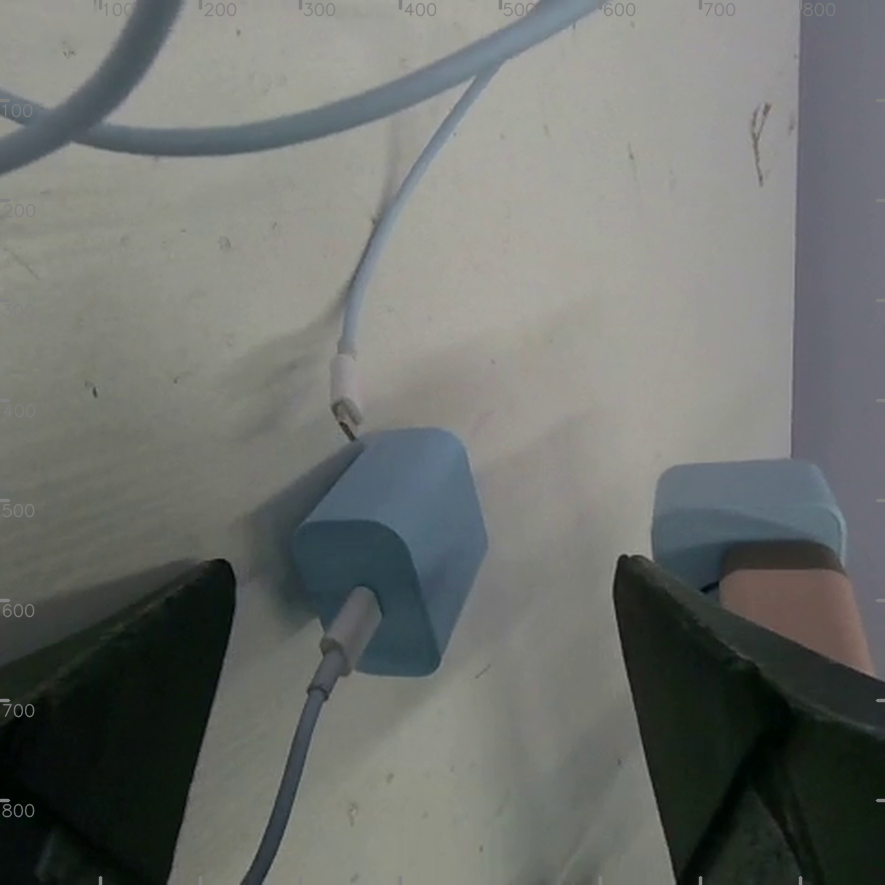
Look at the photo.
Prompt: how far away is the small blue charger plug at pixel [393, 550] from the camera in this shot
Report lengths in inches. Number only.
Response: 5.8

